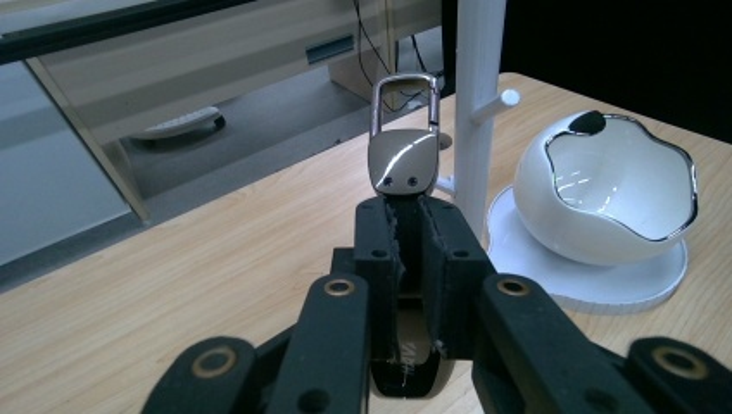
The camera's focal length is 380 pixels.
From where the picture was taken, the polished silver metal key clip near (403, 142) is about 112 millimeters away.
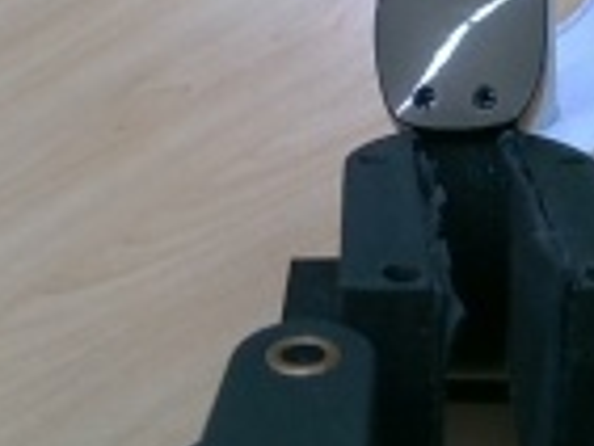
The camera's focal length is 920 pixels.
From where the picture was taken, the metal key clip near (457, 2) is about 110 millimeters away.
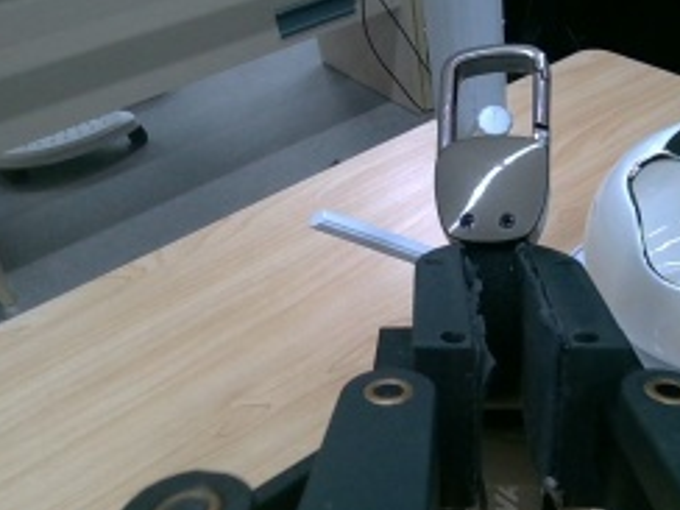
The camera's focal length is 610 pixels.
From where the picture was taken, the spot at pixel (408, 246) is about 200 millimeters away.
